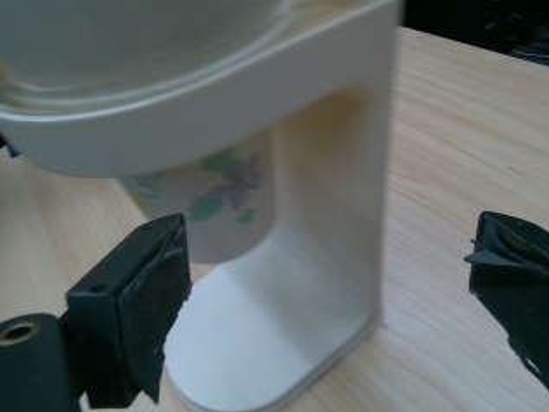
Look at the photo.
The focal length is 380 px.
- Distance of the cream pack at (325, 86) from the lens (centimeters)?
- I'd need a view that shows the cream pack, and this one doesn't.
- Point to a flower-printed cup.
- (208, 213)
